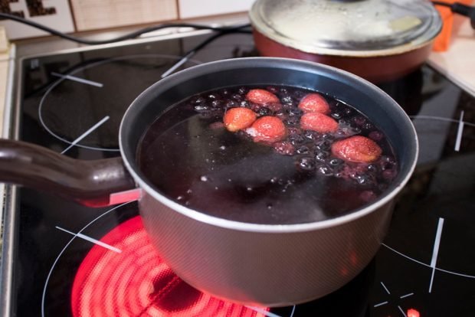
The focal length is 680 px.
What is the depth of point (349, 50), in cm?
61.1
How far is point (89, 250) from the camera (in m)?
0.511
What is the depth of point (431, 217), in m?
0.542
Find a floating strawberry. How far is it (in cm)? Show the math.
Pixel: (356, 149)
Opposite edges: (332, 148), (381, 151)
Apparent size = √((381 − 332)² + (151 − 148)²) = 49 px
Physical size ≈ 3.5 cm
Distance = focal length × physical size ÷ apparent size = 680 × 3.5 ÷ 49 = 48.6 cm
